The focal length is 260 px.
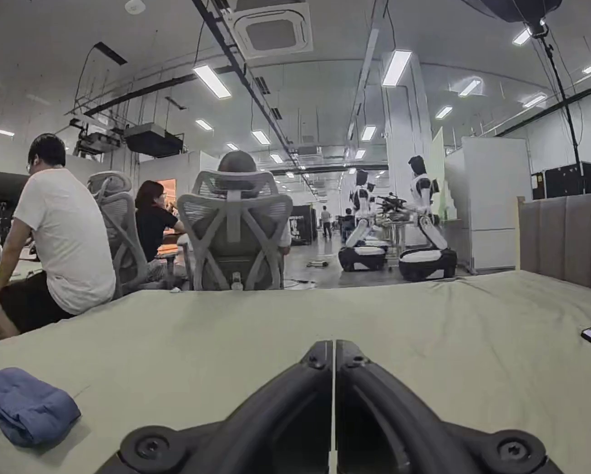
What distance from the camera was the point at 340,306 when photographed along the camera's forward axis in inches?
33.71

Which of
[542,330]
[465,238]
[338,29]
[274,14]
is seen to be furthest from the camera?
[338,29]

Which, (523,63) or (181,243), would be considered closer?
(181,243)

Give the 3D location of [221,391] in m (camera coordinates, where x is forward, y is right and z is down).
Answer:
(0.406, -0.140, 0.275)

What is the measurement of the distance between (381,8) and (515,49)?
4139 mm

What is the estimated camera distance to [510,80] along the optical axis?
16.014 ft

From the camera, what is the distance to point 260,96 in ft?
19.203

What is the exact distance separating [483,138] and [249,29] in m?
3.292

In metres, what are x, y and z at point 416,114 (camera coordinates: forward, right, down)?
(5.373, 2.883, -3.020)

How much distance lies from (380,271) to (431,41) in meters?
5.474

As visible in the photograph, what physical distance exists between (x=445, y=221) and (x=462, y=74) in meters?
5.457

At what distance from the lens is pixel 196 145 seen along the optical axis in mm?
7348

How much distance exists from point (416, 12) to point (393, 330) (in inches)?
235.24

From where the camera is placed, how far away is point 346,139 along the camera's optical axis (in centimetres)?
782.9

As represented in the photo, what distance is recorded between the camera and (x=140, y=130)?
18.203 ft

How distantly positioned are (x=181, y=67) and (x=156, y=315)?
6181 millimetres

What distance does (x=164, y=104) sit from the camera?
246.70 inches

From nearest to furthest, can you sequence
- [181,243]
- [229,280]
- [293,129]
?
1. [229,280]
2. [181,243]
3. [293,129]

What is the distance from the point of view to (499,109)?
546.3 centimetres

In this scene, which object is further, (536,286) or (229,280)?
(229,280)

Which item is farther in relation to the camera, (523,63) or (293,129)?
(293,129)

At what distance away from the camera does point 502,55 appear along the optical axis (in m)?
4.022

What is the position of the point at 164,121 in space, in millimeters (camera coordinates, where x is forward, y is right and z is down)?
(6458, -3857, -3228)
